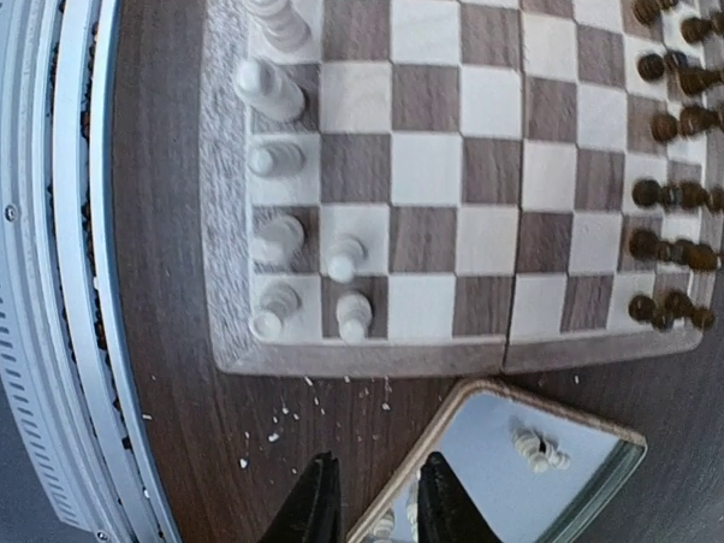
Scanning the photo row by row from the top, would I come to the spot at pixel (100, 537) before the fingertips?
no
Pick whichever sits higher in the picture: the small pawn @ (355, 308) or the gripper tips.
the small pawn @ (355, 308)
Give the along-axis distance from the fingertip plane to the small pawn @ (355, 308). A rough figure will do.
9 cm
